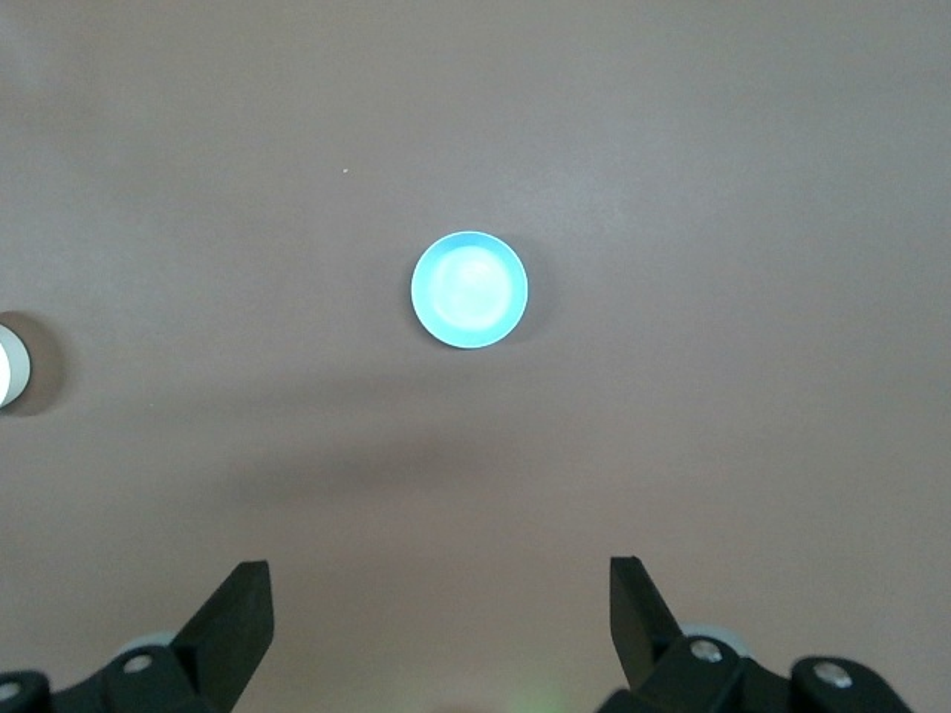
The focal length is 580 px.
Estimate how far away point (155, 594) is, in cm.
69.1
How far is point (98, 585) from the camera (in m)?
0.691
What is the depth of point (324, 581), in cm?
68.6
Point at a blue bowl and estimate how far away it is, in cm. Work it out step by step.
Position in the image: (468, 290)
Opposite edges: (410, 289), (528, 289)
Size in pixels = 528 - 410 = 118 px
True size ≈ 12.4 cm
Depth = focal length · true size / size in pixels = 580 · 12.4 / 118 = 60.9 cm
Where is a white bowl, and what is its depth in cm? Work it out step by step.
Position in the image: (9, 364)
Opposite edges: (15, 333), (15, 400)
Size in pixels = 400 - 333 = 67 px
True size ≈ 7.4 cm
Depth = focal length · true size / size in pixels = 580 · 7.4 / 67 = 64.1 cm
